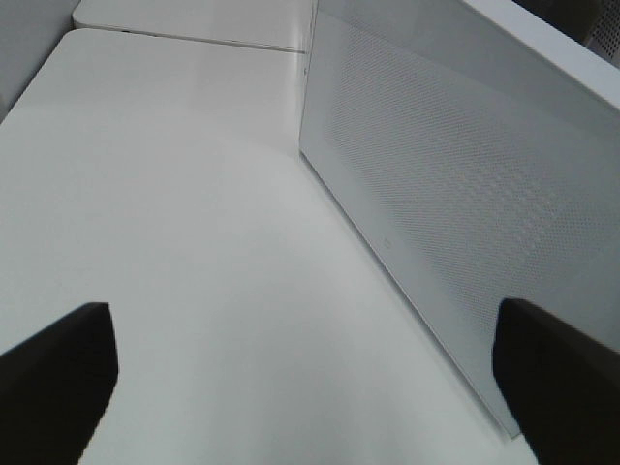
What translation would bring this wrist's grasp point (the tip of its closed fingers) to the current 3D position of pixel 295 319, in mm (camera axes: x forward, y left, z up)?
(275, 10, -58)

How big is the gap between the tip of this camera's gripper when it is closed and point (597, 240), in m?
0.19

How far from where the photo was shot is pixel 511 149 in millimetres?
275

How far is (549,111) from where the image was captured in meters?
0.25

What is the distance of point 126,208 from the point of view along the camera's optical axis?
456mm

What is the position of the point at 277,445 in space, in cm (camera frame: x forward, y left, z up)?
(32.9, 2.1, -16.0)

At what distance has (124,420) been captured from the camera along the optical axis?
1.081 ft

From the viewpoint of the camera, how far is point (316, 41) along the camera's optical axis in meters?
0.43

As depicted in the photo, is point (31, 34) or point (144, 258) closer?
point (144, 258)

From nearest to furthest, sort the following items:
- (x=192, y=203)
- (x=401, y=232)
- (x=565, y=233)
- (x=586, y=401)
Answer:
1. (x=586, y=401)
2. (x=565, y=233)
3. (x=401, y=232)
4. (x=192, y=203)

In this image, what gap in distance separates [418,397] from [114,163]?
1.199 ft

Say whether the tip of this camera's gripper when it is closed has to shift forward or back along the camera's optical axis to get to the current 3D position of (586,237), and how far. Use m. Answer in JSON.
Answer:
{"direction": "forward", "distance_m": 0.127}

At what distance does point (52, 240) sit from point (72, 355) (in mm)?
369

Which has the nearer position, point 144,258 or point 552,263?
point 552,263

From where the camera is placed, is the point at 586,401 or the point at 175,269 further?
the point at 175,269

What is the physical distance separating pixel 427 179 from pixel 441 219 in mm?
30

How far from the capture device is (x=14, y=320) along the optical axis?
0.37m

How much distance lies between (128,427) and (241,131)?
1.082 ft

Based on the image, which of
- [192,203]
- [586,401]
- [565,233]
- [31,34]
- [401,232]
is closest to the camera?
[586,401]

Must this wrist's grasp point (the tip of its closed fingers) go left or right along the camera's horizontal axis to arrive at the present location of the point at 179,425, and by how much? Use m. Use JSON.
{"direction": "left", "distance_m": 0.088}

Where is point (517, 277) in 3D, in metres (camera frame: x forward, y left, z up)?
(0.296, -0.129, -0.041)

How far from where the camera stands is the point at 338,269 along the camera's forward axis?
1.422ft

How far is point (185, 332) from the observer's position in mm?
378

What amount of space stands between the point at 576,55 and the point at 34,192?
454mm

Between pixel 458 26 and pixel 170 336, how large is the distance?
29.9cm

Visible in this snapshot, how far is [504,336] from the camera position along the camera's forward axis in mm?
117

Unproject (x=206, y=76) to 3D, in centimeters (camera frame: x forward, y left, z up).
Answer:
(61.6, 13.0, 17.4)
